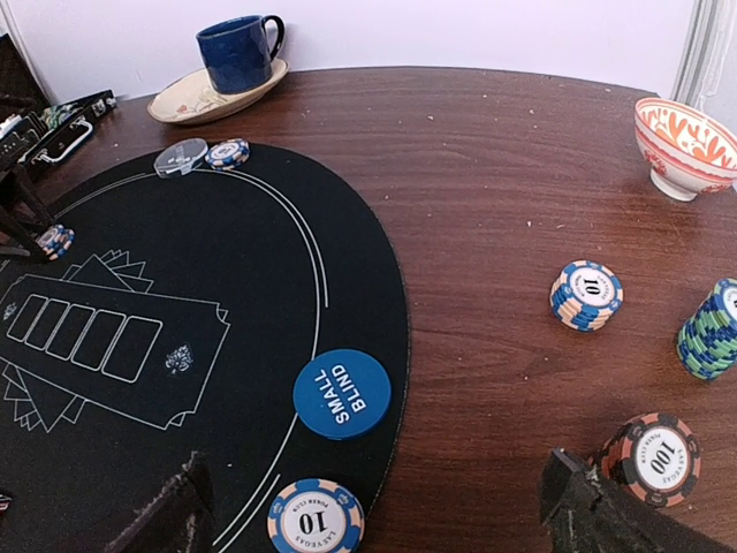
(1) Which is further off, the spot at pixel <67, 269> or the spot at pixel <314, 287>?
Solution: The spot at pixel <67, 269>
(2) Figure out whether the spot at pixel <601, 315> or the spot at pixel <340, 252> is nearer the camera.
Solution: The spot at pixel <601, 315>
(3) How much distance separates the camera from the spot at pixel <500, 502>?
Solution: 148 mm
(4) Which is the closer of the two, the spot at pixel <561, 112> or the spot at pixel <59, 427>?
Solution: The spot at pixel <59, 427>
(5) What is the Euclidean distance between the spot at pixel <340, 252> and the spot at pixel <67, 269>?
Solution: 251 mm
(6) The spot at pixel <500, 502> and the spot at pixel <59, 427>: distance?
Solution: 257 mm
